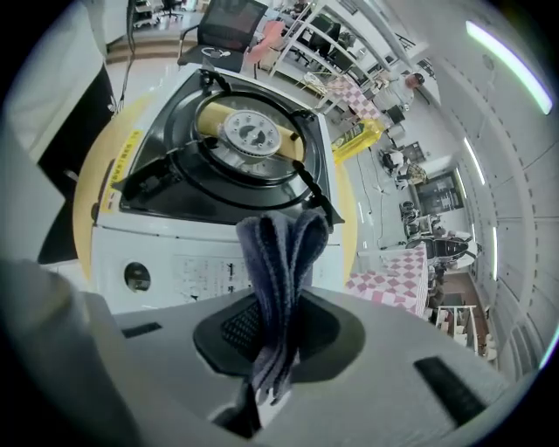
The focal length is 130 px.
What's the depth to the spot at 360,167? Approximately 2.085 m.
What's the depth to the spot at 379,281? Approximately 0.764 m.
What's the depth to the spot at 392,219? Approximately 2.539 m.
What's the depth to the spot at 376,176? Approximately 2.431 m.
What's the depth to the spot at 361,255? Approximately 1.509 m.
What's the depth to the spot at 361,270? Approximately 1.548 m.
